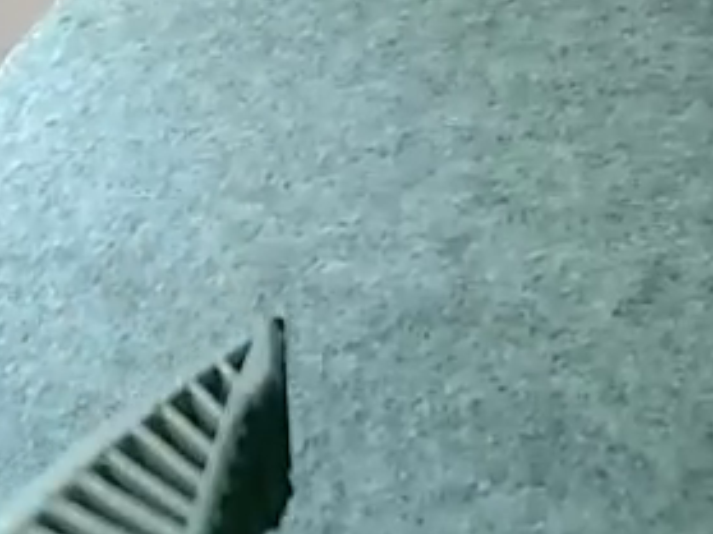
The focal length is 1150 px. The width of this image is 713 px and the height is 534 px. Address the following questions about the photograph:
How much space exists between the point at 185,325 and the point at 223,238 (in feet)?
0.100

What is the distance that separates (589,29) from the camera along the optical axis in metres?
0.334

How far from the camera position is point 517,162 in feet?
1.026

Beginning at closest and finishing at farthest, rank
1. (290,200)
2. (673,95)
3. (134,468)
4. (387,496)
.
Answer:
(134,468) < (387,496) < (673,95) < (290,200)

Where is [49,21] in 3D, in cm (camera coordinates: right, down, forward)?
(-12.7, -10.1, 47.6)

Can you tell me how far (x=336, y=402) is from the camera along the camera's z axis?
0.290 m

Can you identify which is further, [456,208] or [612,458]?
[456,208]

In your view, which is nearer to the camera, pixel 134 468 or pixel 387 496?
pixel 134 468

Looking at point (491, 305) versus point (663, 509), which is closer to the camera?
point (663, 509)

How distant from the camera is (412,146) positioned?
13.16 inches

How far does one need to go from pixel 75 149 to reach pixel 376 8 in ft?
0.385

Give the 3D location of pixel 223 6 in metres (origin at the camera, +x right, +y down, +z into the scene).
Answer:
(-0.050, -0.097, 0.425)

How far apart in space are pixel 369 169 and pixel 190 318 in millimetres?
66

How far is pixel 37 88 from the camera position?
44.6cm

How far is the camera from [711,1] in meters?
0.320

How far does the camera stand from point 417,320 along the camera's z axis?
0.294m

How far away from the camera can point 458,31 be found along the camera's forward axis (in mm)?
358

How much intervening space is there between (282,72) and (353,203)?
0.246 feet

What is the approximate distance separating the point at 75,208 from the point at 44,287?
32 mm

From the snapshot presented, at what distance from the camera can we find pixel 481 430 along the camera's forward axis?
267mm

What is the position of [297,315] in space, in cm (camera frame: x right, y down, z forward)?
(-1.6, 1.3, 31.3)

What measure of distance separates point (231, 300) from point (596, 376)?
11.1cm

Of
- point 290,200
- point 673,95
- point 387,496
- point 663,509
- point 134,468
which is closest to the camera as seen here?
point 134,468
